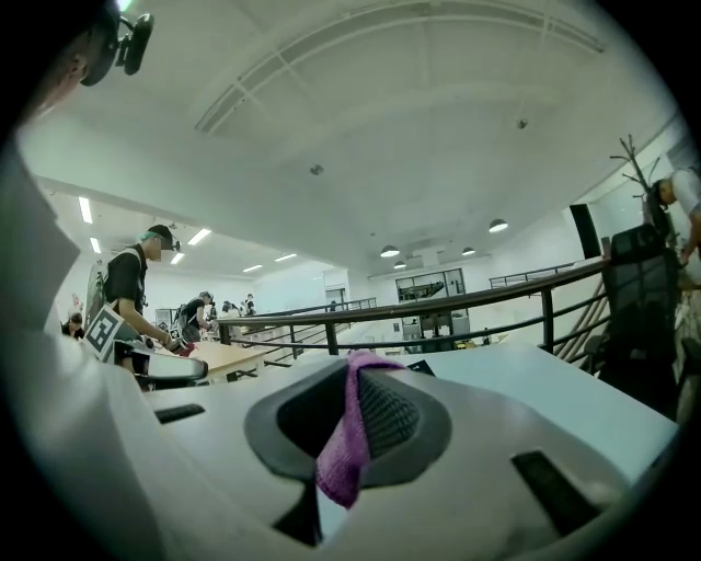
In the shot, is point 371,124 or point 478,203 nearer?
point 371,124

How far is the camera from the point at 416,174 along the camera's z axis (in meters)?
2.94

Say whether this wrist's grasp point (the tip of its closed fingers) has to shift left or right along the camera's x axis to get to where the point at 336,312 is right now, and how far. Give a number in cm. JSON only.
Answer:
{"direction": "left", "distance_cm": 9.3}

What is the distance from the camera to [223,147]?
1608mm

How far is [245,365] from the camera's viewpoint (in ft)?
3.26

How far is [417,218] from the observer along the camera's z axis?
4.41m

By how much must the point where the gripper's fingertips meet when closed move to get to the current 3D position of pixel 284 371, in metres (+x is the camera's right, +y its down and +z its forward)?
(-0.346, 0.448, 0.654)

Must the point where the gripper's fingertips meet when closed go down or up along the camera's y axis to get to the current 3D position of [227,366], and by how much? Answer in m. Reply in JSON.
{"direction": "down", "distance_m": 0.545}

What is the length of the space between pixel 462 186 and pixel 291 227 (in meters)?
3.91

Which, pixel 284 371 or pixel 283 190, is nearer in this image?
pixel 284 371

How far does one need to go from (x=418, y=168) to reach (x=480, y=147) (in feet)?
4.21

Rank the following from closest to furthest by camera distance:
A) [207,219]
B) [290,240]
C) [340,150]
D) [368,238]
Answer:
[207,219], [340,150], [290,240], [368,238]

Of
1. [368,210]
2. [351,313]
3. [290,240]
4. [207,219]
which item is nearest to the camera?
[351,313]

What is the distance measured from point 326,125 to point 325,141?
0.927ft

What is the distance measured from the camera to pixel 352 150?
2385 millimetres

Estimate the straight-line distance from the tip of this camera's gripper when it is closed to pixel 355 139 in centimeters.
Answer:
305.9

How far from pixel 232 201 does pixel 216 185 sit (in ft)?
1.01

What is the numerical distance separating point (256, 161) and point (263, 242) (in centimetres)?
134.3

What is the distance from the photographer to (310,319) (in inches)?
45.17

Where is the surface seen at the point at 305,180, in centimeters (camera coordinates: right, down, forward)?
(-89.9, -185.5, 286.3)

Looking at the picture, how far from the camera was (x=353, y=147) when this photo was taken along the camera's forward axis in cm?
232.9

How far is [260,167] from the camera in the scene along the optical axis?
7.156ft

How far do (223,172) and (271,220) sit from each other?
102.1 centimetres

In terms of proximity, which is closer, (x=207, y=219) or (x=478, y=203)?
(x=207, y=219)

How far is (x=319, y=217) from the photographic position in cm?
352.4

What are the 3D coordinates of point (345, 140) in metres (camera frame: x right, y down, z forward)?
(-0.097, -2.157, 2.193)

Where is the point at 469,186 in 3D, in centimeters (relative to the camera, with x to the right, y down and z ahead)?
(277.5, -211.6, 313.1)
